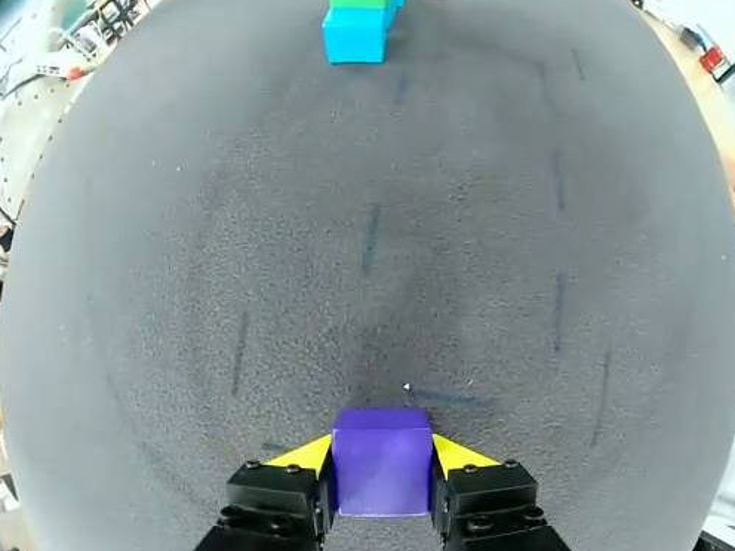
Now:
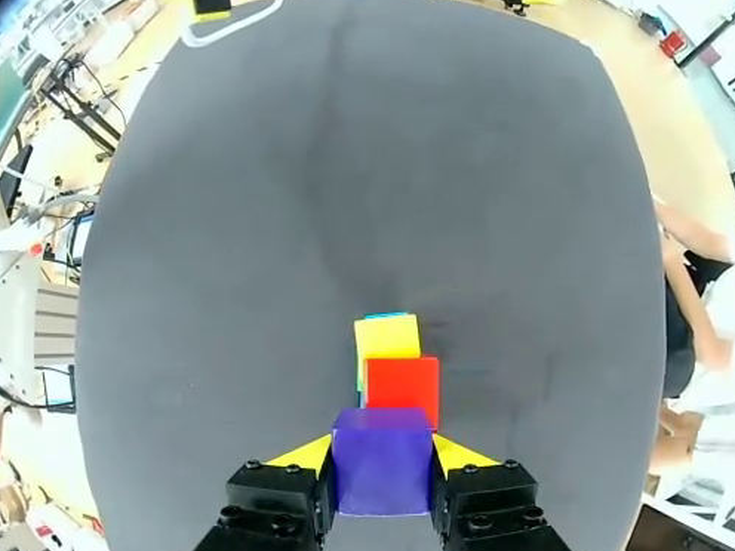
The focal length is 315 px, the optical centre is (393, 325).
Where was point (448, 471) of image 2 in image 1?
on the gripper
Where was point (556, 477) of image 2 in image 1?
[630, 167]
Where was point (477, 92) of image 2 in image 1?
out of view
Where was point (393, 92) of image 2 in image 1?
out of view
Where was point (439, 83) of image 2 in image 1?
out of view
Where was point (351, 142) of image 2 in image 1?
out of view
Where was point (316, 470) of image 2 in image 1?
on the gripper
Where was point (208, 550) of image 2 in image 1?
on the gripper
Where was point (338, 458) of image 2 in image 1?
on the gripper
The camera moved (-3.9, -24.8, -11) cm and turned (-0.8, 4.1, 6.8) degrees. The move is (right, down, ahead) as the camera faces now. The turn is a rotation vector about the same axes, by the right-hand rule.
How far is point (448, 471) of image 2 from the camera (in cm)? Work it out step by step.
In image 1: it moves with the camera, so can't triangulate
Estimated depth ≈ 7.5 cm
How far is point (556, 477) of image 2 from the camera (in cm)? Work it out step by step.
In image 1: (630, 167)
Lens distortion: too large to triangulate
Estimated depth ≈ 24.0 cm
